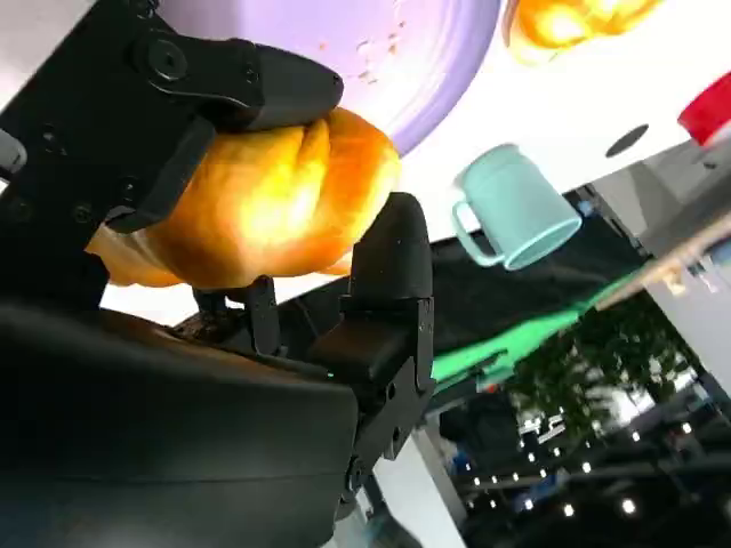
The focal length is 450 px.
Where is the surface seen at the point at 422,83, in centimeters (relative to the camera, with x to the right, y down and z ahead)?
(3.4, -11.8, 27.0)

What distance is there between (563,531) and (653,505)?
87.6cm

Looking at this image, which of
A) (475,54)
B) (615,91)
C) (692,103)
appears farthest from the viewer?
(692,103)

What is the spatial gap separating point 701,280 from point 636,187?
54.6cm

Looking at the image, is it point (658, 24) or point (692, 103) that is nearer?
point (658, 24)

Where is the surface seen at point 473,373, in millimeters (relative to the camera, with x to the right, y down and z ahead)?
(297, 266, 1241)

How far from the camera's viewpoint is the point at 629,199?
1.678 meters

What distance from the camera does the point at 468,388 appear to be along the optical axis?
137.4 centimetres

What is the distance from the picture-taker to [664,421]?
4.225m

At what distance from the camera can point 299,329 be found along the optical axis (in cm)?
76.9

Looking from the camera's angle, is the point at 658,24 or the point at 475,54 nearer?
the point at 475,54

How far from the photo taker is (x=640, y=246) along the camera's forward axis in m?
0.948

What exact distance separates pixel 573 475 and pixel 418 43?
507.7 cm

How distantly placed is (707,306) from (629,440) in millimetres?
3050

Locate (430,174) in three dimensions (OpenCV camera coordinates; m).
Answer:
(0.057, -0.093, 0.399)

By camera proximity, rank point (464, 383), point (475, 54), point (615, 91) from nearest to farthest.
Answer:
point (475, 54), point (615, 91), point (464, 383)

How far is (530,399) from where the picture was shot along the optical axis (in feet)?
13.116

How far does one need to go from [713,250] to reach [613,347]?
8.056 feet

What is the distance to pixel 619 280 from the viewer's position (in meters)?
0.917

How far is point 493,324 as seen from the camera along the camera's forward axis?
0.852 m

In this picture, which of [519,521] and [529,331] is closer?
[529,331]

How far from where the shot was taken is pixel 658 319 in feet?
11.975

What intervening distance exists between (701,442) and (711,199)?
376.6cm
